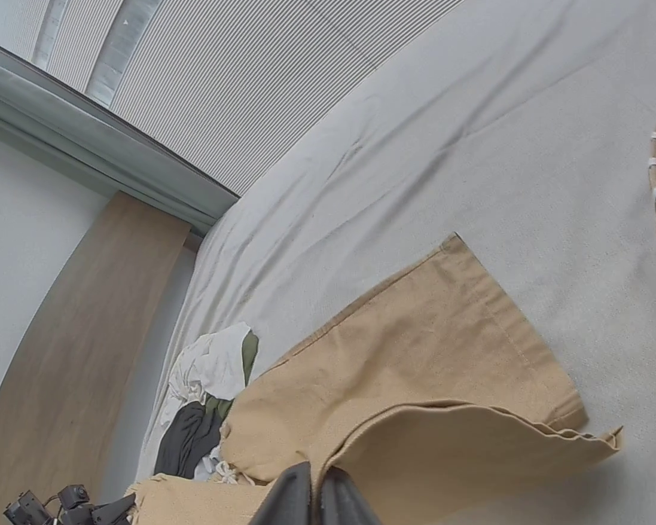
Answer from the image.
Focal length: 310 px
So is the spot at (237,428) further from the camera than 16 cm, would you say? Write 1 for yes and 0 for no. 1
which of the spot at (283,161) and the spot at (197,460) does the camera see from farther away spot at (283,161)
what depth is the spot at (499,92) at
Use centimetres. Just the number. 41.7
Find the depth of the spot at (357,210). Use centimetres. Just the number. 53.3
What distance separates the spot at (497,136) from the camera? Use centimetres. Just the number. 37.6
is the spot at (418,82) closer than 29 cm to the camera
Write 1 for yes and 0 for no. 0
